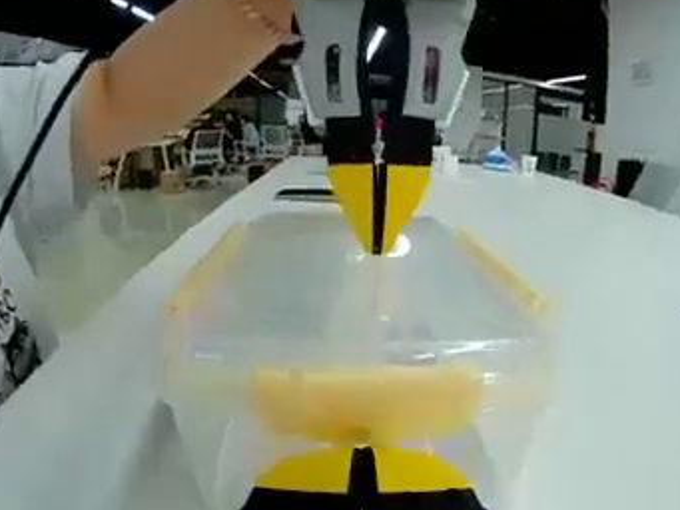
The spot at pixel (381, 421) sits 12.4 cm from the camera.
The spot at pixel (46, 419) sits 18.0 cm from the camera.
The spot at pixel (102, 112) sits 29.1 cm from the camera.
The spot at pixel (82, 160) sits 31.1 cm from the camera.
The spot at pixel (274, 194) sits 89.7 cm from the camera.
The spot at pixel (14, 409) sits 18.1 cm from the camera.
